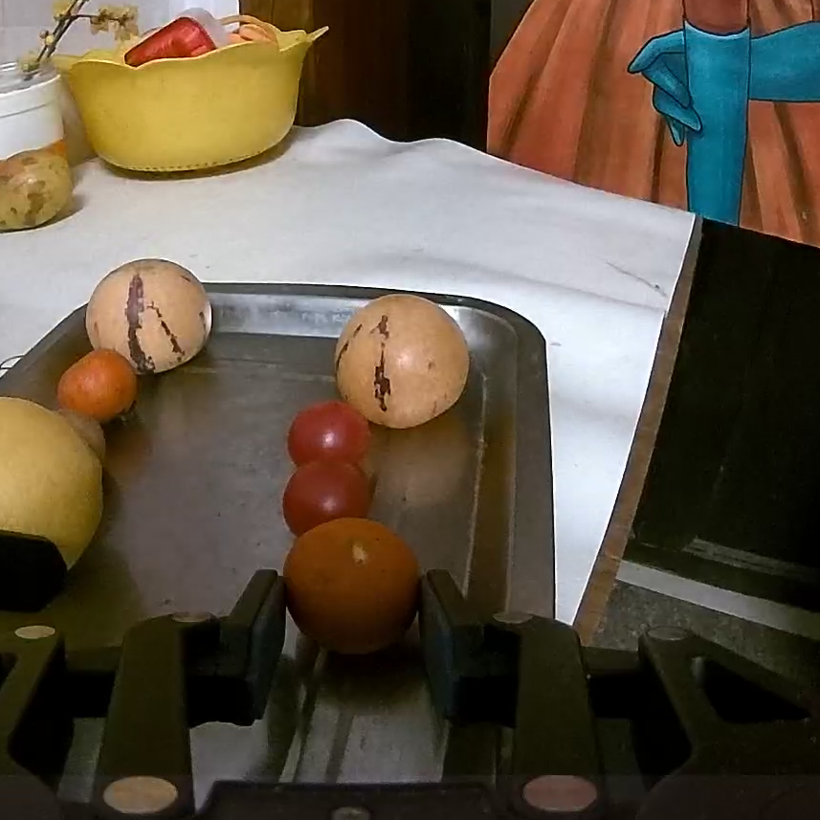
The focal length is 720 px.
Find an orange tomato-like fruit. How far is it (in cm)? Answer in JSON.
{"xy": [351, 579], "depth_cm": 13.4}
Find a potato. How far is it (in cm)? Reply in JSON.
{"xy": [27, 190], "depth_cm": 41.2}
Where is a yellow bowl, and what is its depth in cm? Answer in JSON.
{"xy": [218, 108], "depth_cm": 46.5}
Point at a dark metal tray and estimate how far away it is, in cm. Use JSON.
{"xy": [197, 467], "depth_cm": 23.1}
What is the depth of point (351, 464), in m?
0.207
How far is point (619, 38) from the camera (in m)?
0.648
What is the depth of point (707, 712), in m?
0.065
